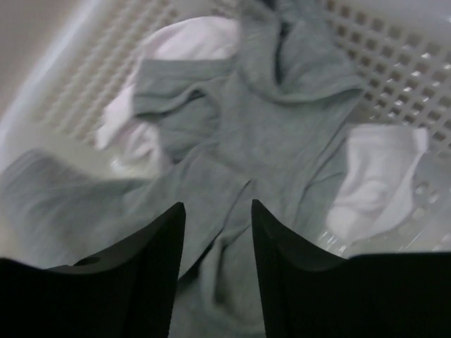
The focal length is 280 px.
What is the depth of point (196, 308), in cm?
21.1
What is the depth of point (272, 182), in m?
0.216
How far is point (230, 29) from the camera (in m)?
0.241
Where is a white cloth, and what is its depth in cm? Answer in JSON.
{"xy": [373, 202], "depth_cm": 20.0}
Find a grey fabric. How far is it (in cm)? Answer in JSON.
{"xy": [251, 122], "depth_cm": 21.9}
